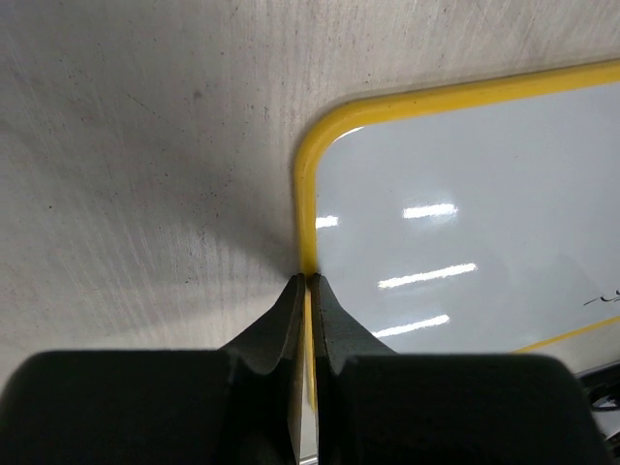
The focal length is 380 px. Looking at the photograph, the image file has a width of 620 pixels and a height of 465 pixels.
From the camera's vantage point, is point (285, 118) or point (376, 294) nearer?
point (285, 118)

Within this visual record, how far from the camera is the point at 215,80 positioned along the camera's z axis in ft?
0.302

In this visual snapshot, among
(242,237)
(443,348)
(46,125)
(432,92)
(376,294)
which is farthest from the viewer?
(443,348)

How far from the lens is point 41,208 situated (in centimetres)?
10.2

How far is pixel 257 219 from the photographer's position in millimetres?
126

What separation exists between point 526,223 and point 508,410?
0.159 meters

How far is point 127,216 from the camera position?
0.365ft

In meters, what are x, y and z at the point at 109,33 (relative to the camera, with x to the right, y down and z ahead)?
(-0.042, -0.044, 0.080)

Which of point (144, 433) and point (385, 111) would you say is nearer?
point (144, 433)

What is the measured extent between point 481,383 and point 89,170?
0.103m

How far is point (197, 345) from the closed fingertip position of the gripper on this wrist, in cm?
5.6

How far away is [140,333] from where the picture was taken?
0.488 feet

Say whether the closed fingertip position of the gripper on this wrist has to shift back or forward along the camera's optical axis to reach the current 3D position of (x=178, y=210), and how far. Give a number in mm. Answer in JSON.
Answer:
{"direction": "back", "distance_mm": 35}

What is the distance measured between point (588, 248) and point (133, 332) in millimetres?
225

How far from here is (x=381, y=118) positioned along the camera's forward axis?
0.109 m

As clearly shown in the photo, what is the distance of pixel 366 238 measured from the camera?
14.5cm

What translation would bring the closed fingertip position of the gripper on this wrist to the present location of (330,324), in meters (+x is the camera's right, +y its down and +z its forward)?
(0.008, 0.004, -0.055)

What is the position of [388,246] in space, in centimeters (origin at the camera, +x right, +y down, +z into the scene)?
(3.3, 0.2, 15.2)

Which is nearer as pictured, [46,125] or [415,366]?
[415,366]

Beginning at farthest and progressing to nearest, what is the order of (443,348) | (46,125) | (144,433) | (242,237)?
1. (443,348)
2. (242,237)
3. (46,125)
4. (144,433)

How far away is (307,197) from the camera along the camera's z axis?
12.2 cm

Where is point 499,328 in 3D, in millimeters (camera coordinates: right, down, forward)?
(122, 55, 236)

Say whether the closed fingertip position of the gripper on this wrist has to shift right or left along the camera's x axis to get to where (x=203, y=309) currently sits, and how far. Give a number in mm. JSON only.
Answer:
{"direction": "left", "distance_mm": 39}

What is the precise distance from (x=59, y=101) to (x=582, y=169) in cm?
18.0

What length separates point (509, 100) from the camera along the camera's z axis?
0.383ft

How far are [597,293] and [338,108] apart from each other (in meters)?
0.231

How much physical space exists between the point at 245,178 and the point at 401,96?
5.1 centimetres
